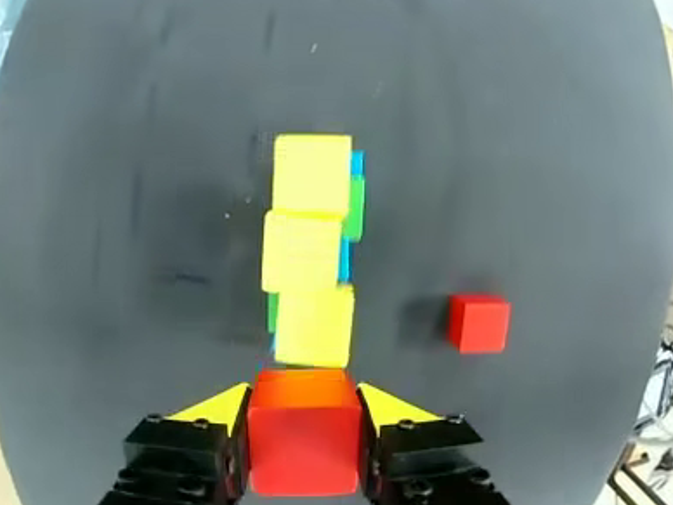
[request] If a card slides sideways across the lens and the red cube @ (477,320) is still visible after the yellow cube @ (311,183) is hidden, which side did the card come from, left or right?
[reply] left
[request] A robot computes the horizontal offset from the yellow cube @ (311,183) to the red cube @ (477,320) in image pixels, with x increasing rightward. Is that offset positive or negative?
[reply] positive
